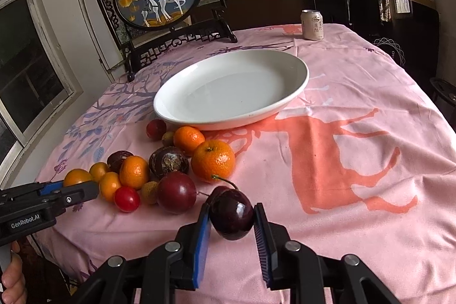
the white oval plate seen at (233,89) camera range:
0.315 m.
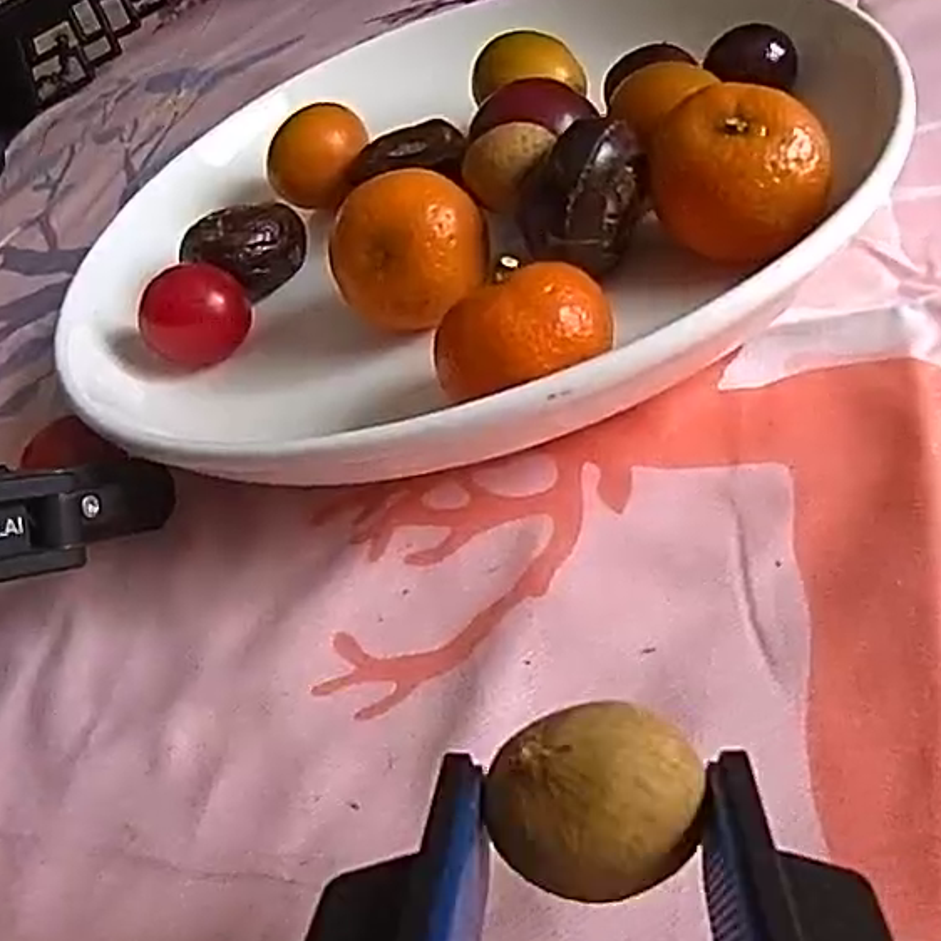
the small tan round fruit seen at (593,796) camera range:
0.107 m.
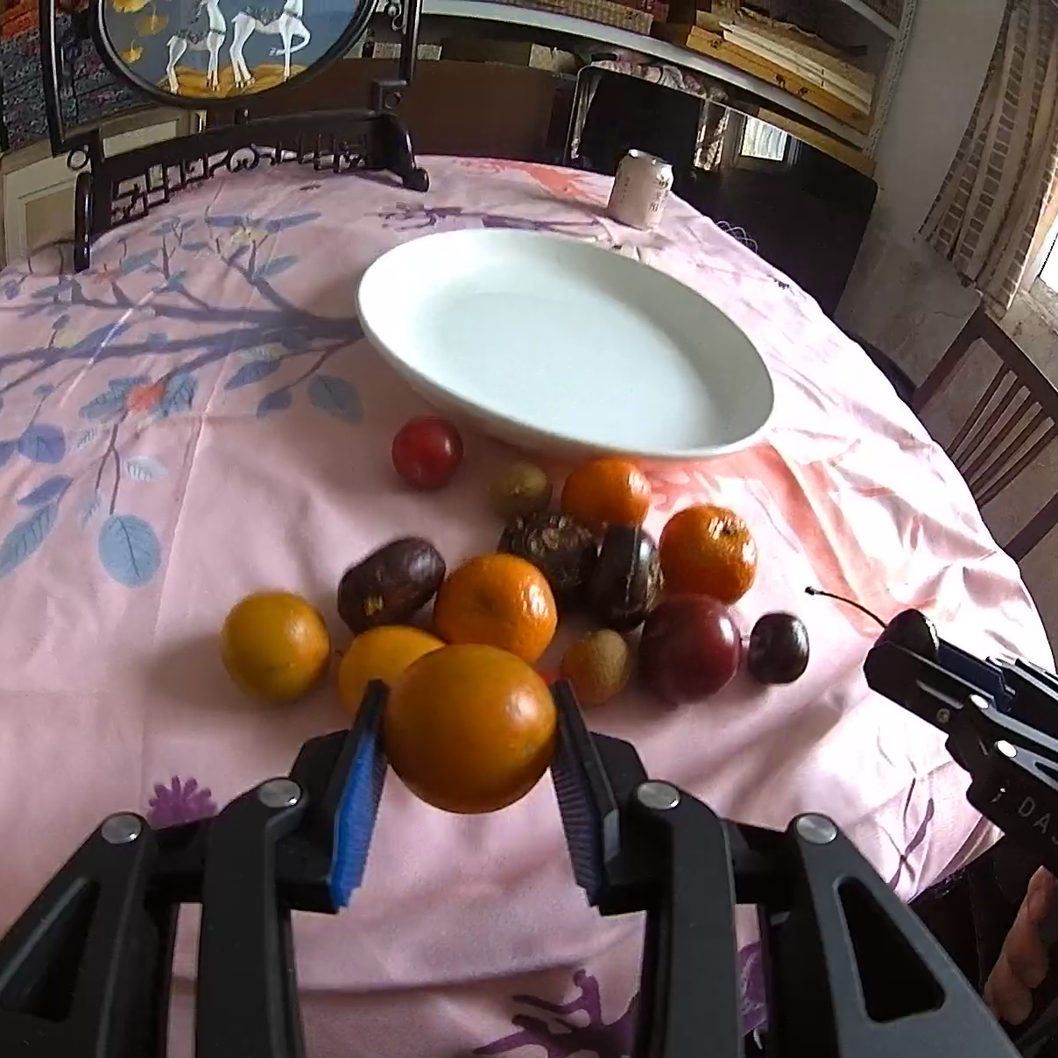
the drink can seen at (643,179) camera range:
0.470 m.
